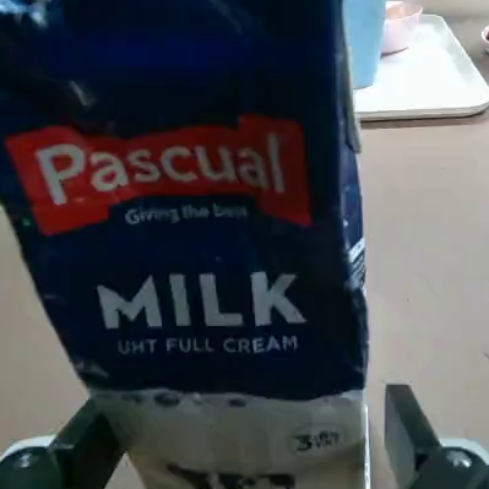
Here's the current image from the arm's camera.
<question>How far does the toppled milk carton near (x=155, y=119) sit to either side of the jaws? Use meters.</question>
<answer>Left: 0.012 m.</answer>
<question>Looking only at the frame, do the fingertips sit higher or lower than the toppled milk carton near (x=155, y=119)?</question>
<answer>Lower.</answer>
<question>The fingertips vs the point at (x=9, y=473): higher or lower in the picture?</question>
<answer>Higher.</answer>
